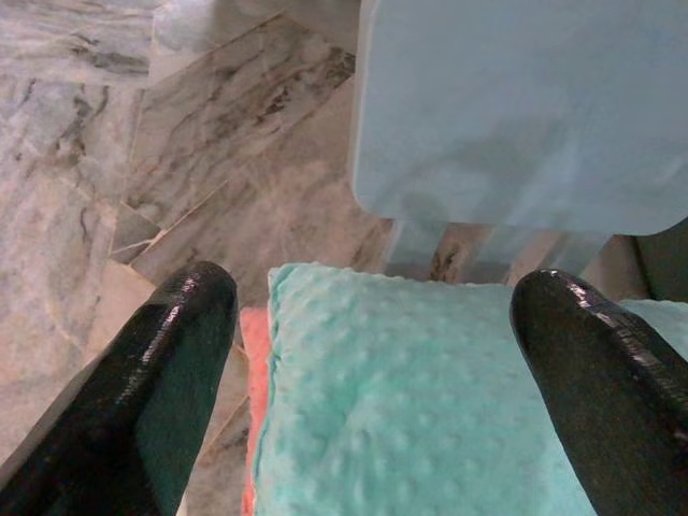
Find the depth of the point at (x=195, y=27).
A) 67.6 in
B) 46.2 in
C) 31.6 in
B
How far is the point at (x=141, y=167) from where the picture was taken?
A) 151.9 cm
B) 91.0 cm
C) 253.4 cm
B
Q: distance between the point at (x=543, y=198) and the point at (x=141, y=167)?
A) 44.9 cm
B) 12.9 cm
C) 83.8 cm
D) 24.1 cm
C
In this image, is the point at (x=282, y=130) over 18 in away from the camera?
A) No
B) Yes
B
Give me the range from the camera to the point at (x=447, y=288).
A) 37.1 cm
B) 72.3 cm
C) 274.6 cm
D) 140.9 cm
A
